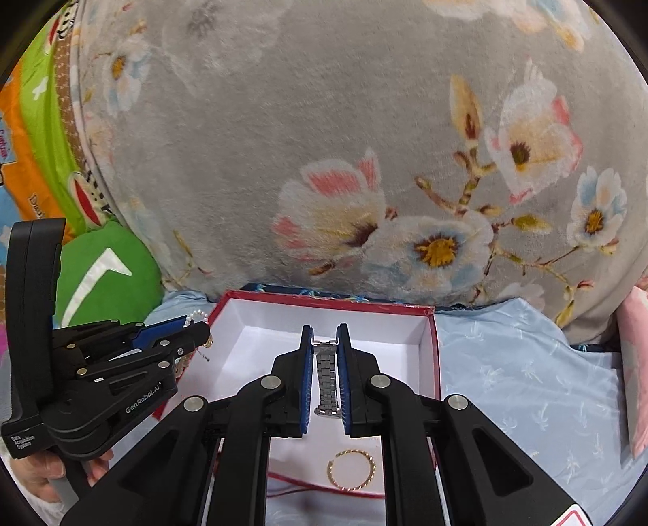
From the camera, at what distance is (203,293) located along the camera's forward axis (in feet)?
1.814

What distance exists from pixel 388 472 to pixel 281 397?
0.042m

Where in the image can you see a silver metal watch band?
(327, 380)

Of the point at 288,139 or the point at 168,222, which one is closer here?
the point at 288,139

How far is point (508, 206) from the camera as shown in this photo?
0.905ft

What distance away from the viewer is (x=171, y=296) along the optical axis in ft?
1.837

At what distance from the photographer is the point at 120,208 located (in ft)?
1.481

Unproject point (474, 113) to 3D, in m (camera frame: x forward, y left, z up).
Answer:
(0.211, -0.174, 0.185)

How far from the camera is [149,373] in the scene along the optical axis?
9.5cm

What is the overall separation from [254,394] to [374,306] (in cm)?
28.6

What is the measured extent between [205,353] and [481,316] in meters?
0.468

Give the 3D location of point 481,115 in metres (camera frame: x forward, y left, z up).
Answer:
(0.209, -0.183, 0.183)

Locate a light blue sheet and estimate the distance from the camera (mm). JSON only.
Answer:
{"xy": [527, 384], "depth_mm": 279}

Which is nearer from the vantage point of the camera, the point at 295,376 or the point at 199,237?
the point at 295,376

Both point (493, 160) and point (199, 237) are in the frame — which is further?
point (199, 237)

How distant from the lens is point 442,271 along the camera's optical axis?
379 millimetres

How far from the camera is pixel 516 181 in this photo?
0.814 feet

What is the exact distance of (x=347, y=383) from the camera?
78 mm

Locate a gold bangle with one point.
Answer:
(350,469)

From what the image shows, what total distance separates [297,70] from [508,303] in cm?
50.5
